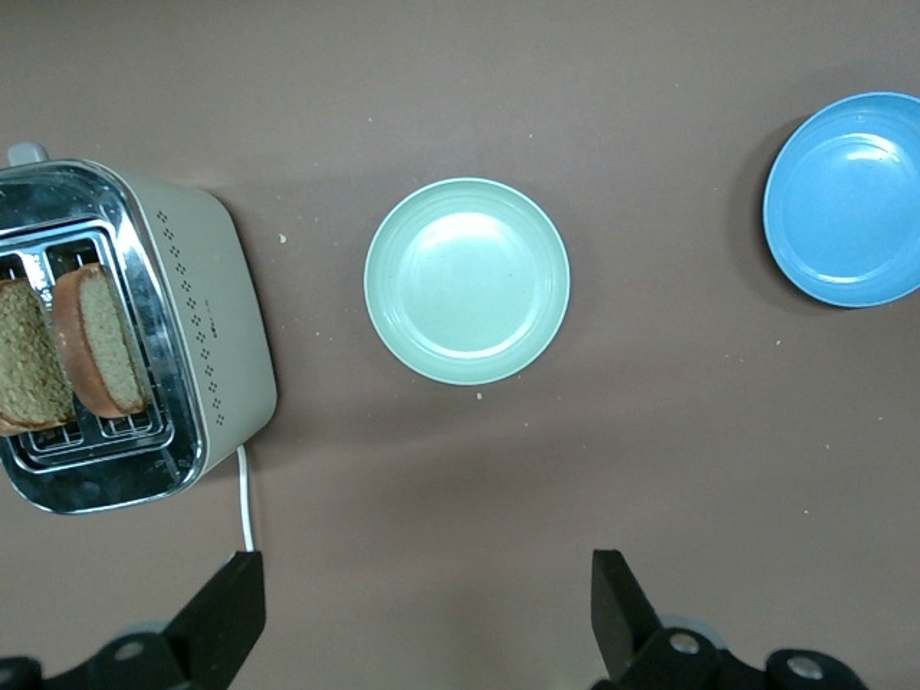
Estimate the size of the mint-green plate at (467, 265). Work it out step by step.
Real size ≈ 19.9 cm
Opposite edges: (466, 178), (466, 384)
Size in the image = 384 - 178 = 206 px
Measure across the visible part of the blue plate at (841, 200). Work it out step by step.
Real size ≈ 19.2 cm
Opposite edges: (841, 101), (841, 305)
Size in the image = 305 - 101 = 204 px
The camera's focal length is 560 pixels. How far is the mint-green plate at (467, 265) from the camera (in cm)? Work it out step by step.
Distance from the camera = focal length · real size / size in the image = 560 · 19.9 / 206 = 54.1 cm
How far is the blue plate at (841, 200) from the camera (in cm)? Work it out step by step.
Distance from the camera = focal length · real size / size in the image = 560 · 19.2 / 204 = 52.7 cm
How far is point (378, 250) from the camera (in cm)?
53.6
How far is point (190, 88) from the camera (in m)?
0.531
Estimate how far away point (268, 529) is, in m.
0.606
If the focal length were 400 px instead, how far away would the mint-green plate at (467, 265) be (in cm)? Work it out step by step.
Distance from the camera = focal length · real size / size in the image = 400 · 19.9 / 206 = 38.6 cm
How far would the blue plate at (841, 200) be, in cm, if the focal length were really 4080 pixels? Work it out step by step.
Distance from the camera = focal length · real size / size in the image = 4080 · 19.2 / 204 = 384.0 cm
